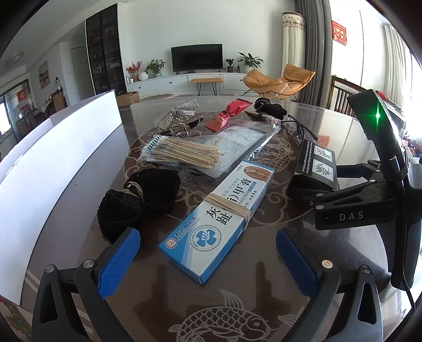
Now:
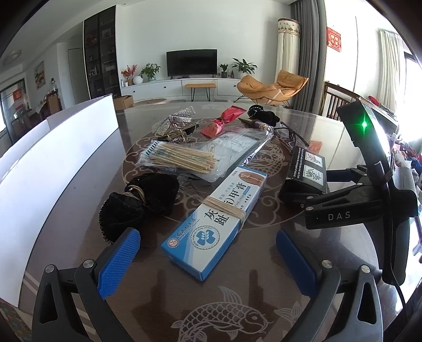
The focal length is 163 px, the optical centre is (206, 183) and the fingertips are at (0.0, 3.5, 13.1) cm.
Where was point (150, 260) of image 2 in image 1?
[150, 259]
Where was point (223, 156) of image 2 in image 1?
[227, 150]
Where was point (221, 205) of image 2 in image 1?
[224, 202]
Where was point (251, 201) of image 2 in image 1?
[256, 198]
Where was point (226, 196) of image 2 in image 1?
[230, 193]
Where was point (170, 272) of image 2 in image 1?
[170, 273]
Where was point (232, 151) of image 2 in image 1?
[237, 144]
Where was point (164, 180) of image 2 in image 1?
[164, 176]
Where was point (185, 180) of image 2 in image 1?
[187, 175]
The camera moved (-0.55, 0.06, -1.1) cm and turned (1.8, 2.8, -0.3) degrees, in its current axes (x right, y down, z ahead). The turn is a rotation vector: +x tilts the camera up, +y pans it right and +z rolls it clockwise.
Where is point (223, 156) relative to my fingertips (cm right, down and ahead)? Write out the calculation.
Match in image 1: (227, 150)
Lens distortion: small
Corrected for the turn = (227, 150) rotated by (-1.8, -2.8, 0.3) degrees = (219, 156)
Disparity in x = 219 - 223 = -4 px, too small to triangulate
Depth ~ 25.0 cm
Right of the camera = (x - centre x) * depth / focal length = (223 - 206) * 25.0 / 163 = 2.6 cm
Down from the camera = (y - centre y) * depth / focal length = (156 - 183) * 25.0 / 163 = -4.1 cm
Offset = (right, down, depth) - fingertips = (2.6, -4.1, 25.0) - (0.0, 3.5, 13.1) = (2.6, -7.6, 11.9) cm
Would the fingertips close on that exact spot? no
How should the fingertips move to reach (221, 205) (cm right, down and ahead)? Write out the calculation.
Match in image 1: (224, 202)
Lens distortion: small
Corrected for the turn = (224, 202) rotated by (-1.8, -2.8, 0.3) degrees = (216, 207)
Disparity in x = 216 - 221 = -5 px, too small to triangulate
Depth ~ 15.6 cm
Right of the camera = (x - centre x) * depth / focal length = (221 - 206) * 15.6 / 163 = 1.4 cm
Down from the camera = (y - centre y) * depth / focal length = (205 - 183) * 15.6 / 163 = 2.1 cm
Offset = (right, down, depth) - fingertips = (1.4, 2.1, 15.6) - (0.0, 3.5, 13.1) = (1.4, -1.4, 2.5) cm
Would the fingertips close on that exact spot? no
